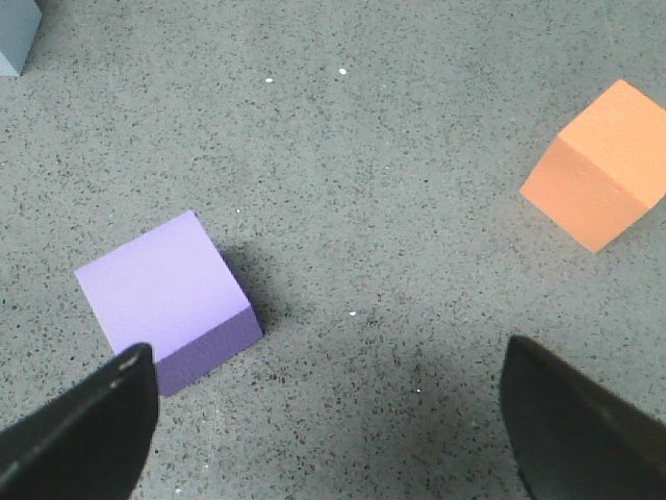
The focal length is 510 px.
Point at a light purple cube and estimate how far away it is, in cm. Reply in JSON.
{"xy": [162, 291], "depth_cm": 23.9}
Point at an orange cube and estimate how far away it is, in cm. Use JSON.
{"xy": [597, 179], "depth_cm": 27.7}
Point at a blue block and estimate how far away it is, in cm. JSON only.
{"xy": [19, 28], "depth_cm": 35.8}
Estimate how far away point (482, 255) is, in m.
0.314
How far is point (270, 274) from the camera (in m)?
0.306
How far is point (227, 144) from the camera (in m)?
0.343
